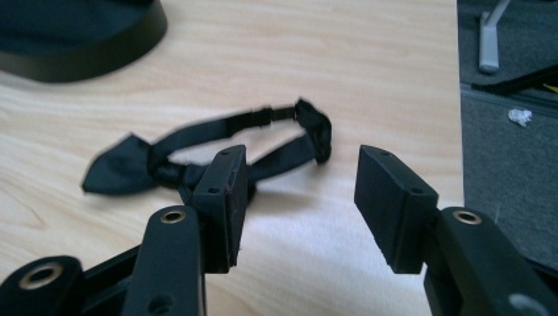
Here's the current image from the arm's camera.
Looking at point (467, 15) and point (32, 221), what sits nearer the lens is point (32, 221).
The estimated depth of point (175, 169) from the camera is seventeen centimetres.
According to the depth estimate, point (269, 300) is fourteen centimetres from the camera.
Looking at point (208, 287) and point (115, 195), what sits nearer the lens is point (208, 287).
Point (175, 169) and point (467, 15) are one hundred eighty-five centimetres apart.
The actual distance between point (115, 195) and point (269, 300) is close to eleven centimetres.
